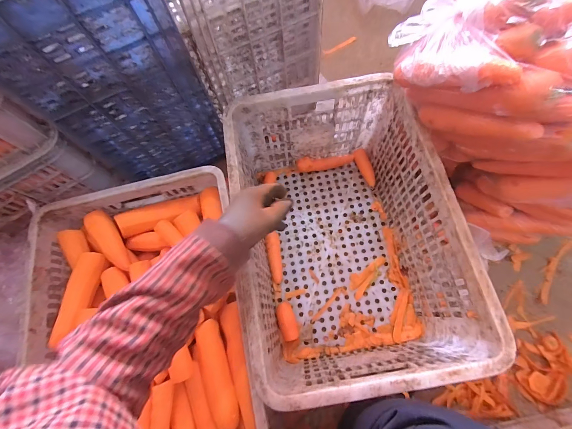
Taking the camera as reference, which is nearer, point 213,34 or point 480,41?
point 480,41

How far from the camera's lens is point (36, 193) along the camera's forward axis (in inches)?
22.48

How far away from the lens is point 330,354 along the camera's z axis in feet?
1.995

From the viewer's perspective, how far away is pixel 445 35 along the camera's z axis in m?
0.392

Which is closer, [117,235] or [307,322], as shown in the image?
[117,235]

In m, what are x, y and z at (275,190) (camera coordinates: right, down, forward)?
(-0.016, -0.036, 0.406)

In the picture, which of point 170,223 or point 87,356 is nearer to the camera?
point 87,356

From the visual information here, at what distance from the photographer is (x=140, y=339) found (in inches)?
10.58

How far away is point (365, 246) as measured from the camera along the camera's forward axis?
2.265 ft

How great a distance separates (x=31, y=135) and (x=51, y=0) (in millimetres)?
236

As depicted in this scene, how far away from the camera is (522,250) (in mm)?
669

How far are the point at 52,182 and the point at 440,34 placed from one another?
743 mm

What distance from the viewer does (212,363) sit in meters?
0.437

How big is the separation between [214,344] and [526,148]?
0.547 metres

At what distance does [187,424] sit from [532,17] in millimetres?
701

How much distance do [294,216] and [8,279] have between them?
571 millimetres

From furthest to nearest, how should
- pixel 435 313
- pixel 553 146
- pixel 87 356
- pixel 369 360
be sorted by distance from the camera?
pixel 435 313 → pixel 369 360 → pixel 553 146 → pixel 87 356

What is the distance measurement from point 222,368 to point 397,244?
47.0 centimetres

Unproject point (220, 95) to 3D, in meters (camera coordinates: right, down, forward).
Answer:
(-0.143, -0.262, 0.611)

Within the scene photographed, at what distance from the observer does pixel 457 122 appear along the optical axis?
0.440 meters

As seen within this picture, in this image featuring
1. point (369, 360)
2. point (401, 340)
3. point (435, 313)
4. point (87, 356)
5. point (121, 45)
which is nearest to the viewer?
point (87, 356)

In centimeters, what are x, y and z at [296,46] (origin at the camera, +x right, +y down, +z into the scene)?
(2.4, -37.1, 61.5)

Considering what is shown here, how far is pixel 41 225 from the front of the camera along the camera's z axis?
48.3cm
